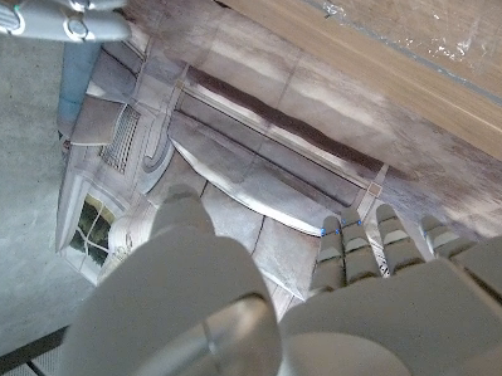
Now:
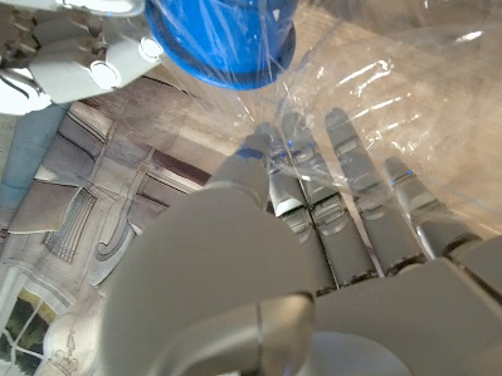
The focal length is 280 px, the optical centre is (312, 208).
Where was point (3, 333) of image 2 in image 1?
[76, 230]
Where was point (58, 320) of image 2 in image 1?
[117, 221]
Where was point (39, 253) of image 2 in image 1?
[97, 164]
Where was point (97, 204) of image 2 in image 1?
[141, 119]
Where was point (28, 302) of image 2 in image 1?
[92, 206]
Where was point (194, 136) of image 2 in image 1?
[225, 50]
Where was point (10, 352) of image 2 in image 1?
[84, 245]
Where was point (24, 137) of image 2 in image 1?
[73, 52]
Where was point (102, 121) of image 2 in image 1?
[140, 36]
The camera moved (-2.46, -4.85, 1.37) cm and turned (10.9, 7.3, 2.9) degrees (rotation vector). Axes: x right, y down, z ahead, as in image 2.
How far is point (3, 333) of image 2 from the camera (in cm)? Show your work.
Match in image 1: (76, 230)
Lens distortion: small, but non-square pixels can throw off triangulation
Estimated depth ≈ 80.2 cm
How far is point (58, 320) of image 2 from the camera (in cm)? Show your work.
Match in image 1: (117, 221)
Lens distortion: small, but non-square pixels can throw off triangulation
Estimated depth ≈ 76.3 cm
